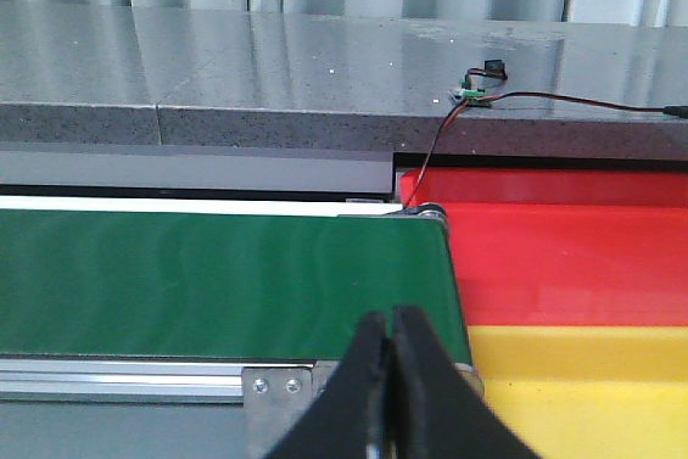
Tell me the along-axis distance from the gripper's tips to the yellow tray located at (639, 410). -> Around 19.0 centimetres.
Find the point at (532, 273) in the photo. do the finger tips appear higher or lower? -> Lower.
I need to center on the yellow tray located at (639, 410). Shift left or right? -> Right.
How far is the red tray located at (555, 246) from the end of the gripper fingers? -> Around 43.9 centimetres.
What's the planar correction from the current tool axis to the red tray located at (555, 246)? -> 14.4 centimetres right, then 15.9 centimetres down.
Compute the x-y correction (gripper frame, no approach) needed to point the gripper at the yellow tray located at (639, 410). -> 14.4 centimetres right, then 17.3 centimetres down.
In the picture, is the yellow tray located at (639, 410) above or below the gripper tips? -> Below.
